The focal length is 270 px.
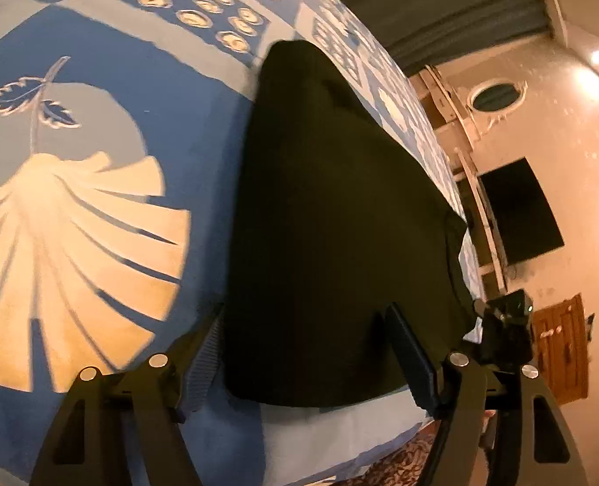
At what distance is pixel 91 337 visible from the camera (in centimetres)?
7.1

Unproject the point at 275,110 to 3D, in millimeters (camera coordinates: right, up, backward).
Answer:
(-16, 85, -155)

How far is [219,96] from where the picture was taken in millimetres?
159

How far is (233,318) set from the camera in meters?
0.107

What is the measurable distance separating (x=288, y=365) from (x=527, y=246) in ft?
6.876

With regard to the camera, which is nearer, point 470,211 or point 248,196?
point 248,196

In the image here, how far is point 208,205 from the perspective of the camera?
0.130 metres

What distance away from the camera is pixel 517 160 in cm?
178.9

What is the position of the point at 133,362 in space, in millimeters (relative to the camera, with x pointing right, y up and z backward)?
(-63, -45, -80)

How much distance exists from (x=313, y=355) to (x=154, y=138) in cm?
13.0

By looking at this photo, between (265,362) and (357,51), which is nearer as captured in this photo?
(265,362)

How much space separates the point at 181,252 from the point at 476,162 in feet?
9.170

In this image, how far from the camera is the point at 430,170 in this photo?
25.52 inches

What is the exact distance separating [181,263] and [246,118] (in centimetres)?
11.6

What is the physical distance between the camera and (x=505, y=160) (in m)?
1.879

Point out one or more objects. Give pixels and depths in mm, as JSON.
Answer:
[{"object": "pants", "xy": [330, 217], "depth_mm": 135}]

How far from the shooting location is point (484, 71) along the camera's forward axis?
218.1cm

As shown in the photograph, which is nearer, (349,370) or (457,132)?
(349,370)
